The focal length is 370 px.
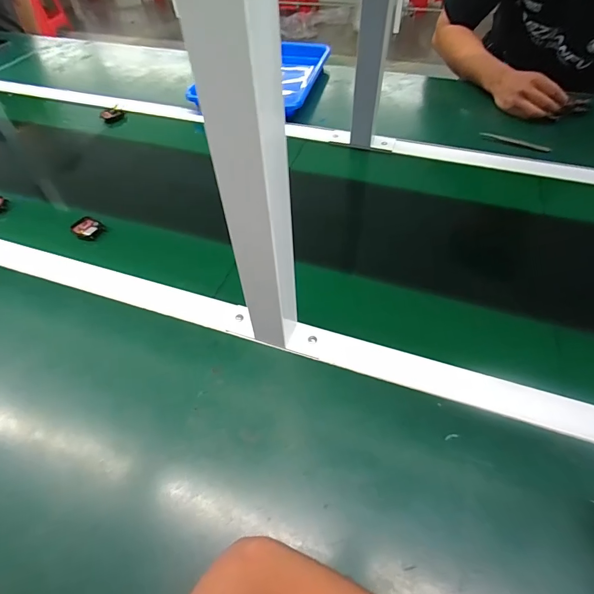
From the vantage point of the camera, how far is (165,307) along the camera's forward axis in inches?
18.46

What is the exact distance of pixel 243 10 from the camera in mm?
179

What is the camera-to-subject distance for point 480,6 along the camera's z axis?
0.790 m

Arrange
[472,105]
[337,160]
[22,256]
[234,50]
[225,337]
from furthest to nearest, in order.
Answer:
[472,105] > [337,160] > [22,256] > [225,337] > [234,50]

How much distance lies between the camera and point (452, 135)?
0.827 meters

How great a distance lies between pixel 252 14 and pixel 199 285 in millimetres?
353

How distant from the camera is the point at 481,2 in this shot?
0.783 meters

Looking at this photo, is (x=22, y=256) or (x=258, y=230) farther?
(x=22, y=256)

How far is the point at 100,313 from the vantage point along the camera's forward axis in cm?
47.3

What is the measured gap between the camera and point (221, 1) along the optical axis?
7.11 inches

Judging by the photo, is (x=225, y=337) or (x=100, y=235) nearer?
(x=225, y=337)

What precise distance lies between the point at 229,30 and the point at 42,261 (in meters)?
0.481

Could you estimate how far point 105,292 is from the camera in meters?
0.491

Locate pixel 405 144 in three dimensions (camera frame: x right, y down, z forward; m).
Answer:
(0.199, -0.279, 0.681)

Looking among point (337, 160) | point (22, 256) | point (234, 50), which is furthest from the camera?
point (337, 160)

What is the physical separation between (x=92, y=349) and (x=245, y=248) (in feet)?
0.832

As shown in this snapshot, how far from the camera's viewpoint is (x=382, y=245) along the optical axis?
2.746 ft

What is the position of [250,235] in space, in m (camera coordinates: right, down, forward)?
(-0.038, -0.051, 0.307)

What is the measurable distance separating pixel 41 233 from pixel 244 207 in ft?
1.463

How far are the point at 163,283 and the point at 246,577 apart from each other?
35.8 centimetres

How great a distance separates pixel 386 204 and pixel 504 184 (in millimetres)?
215

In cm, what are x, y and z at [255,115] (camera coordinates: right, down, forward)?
(-2.4, -10.6, 21.9)
